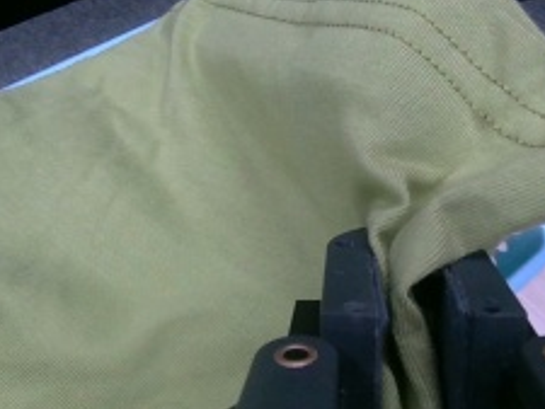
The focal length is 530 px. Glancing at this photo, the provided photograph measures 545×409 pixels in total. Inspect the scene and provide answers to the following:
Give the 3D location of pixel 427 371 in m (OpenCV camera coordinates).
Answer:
(0.024, 0.026, 0.079)

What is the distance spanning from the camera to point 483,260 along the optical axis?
0.279 feet

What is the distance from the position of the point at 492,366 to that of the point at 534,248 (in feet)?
0.537

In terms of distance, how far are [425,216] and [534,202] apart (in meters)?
0.019

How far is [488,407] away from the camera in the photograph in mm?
71

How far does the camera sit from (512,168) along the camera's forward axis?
0.088 m

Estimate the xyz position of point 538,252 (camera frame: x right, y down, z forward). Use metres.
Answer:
(0.114, 0.020, 0.210)

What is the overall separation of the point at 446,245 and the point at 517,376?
0.026 metres

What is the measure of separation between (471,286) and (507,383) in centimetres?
1.5

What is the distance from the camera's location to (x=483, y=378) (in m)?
0.071

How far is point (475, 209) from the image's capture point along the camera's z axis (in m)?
0.085

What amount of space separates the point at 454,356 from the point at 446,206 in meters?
0.026

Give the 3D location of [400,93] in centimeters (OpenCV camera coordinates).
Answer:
(2.5, -2.1, 9.9)

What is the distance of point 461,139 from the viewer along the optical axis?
0.095 metres

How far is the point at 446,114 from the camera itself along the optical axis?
96 millimetres

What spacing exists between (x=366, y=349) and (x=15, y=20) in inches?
58.17

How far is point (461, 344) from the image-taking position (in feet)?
0.237

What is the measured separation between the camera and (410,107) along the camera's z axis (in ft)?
0.321
